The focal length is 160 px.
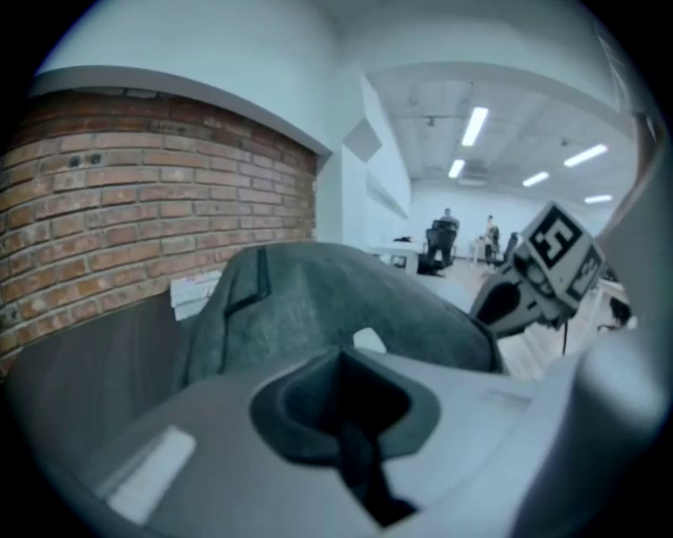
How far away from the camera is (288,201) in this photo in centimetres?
78.1

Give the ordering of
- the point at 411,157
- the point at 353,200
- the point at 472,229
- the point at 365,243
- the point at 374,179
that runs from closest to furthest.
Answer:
the point at 353,200
the point at 365,243
the point at 374,179
the point at 411,157
the point at 472,229

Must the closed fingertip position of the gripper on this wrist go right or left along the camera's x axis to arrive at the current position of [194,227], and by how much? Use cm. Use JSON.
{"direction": "left", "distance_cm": 49.2}

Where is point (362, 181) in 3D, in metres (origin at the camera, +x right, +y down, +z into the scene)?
(0.197, -0.681, 1.100)

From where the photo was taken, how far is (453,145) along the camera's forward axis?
8.178ft

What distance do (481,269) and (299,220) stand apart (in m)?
4.593

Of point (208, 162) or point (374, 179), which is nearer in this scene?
point (208, 162)

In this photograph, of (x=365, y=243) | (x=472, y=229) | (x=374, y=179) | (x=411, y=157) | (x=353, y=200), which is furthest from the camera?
(x=472, y=229)

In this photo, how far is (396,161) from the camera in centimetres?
251.8

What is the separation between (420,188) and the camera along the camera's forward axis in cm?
430.5

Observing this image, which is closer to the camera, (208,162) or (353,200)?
(208,162)

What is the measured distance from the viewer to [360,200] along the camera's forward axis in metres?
1.098

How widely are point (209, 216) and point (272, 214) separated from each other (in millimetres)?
299

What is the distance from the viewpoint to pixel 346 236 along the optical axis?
3.241 ft

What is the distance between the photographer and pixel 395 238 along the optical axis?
3.237 meters

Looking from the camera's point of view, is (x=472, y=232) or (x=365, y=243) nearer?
(x=365, y=243)

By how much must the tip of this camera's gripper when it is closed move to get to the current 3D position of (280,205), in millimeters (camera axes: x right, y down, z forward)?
(-291, -382, 627)

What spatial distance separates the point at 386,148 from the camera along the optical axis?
1829 millimetres

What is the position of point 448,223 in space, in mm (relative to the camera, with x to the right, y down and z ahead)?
(1755, -740, 2116)

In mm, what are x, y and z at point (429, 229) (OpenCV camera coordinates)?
(1512, -665, 2303)

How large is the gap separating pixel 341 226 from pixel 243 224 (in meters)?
0.549

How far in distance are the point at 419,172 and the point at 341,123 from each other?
4812 millimetres

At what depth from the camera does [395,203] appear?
2.661m

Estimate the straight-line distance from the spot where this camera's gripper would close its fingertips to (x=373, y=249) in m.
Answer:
1.461

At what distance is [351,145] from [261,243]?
84.9cm

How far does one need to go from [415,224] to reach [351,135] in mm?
4504
